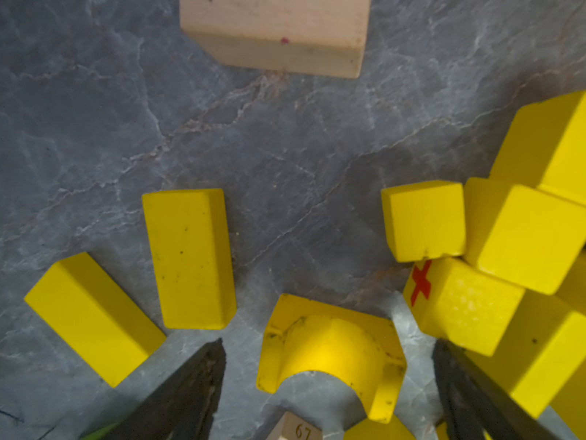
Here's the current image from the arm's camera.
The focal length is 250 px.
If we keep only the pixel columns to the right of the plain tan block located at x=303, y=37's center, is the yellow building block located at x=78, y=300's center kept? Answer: no
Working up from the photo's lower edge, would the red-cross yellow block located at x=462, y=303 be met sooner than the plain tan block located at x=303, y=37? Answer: yes
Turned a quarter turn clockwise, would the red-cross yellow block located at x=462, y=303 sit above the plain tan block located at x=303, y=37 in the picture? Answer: no
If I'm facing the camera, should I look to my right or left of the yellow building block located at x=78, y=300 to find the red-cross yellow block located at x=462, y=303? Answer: left
